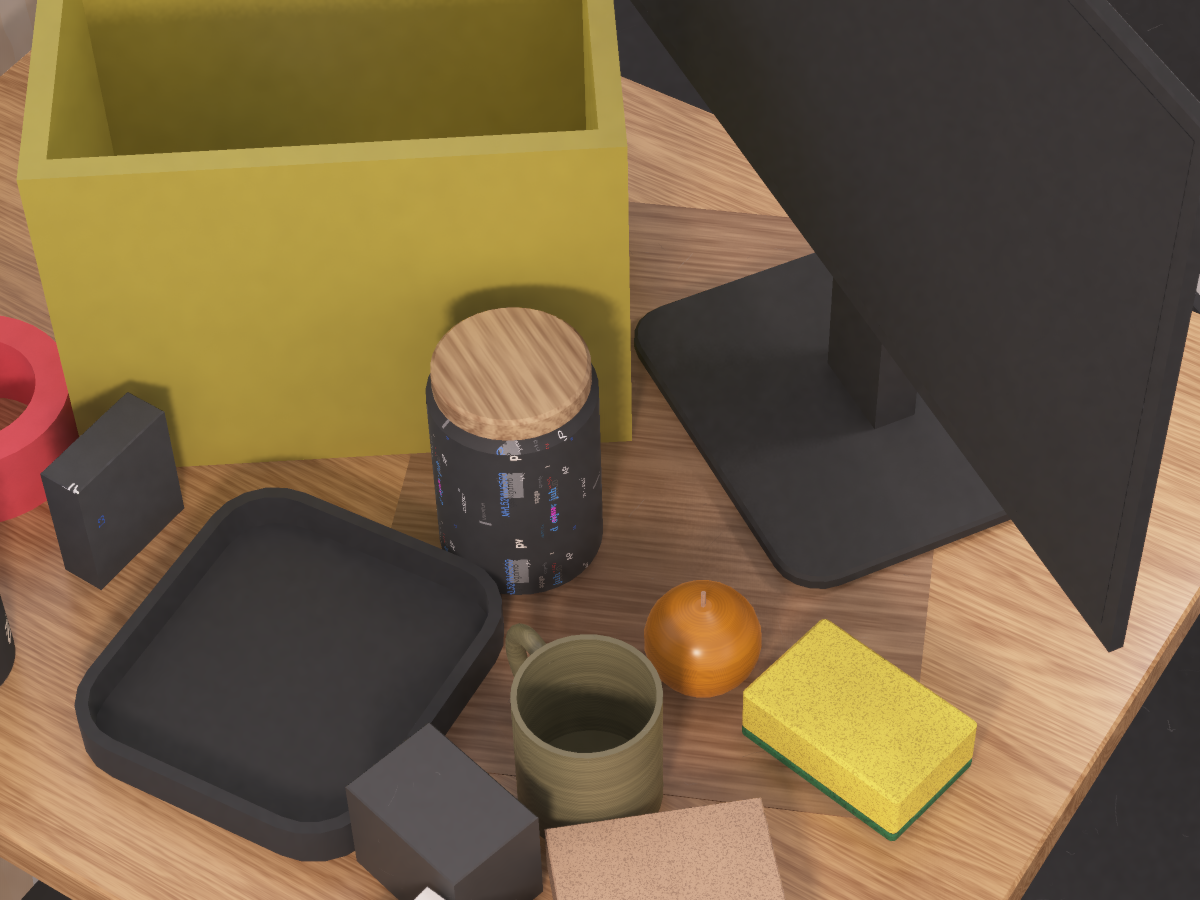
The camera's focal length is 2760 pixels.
How much jaw opening does the mug require? (in m) 0.07 m
How much jaw opening does the jar require? (in m) 0.09 m
How long is the jar physically? (in m) 0.15 m
